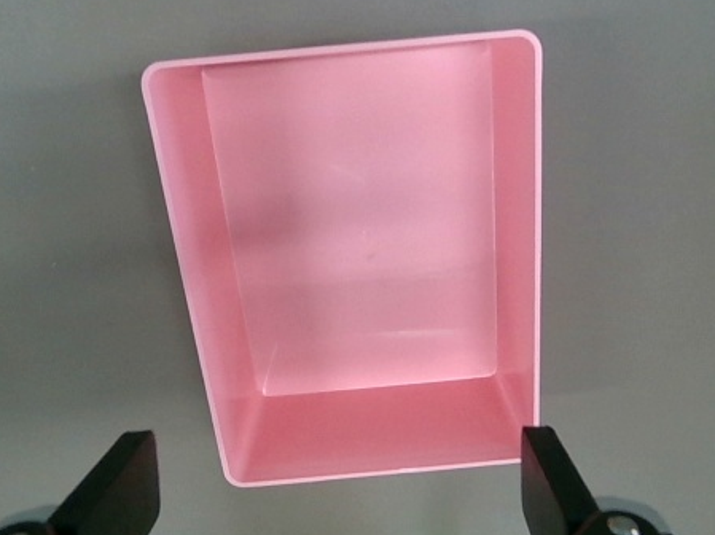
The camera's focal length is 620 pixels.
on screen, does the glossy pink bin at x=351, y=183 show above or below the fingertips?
above
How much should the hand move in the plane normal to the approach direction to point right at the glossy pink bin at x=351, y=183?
left: 0.010 m and up: 0.045 m
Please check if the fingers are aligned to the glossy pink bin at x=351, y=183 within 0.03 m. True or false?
false
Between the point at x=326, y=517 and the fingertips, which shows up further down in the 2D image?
the point at x=326, y=517
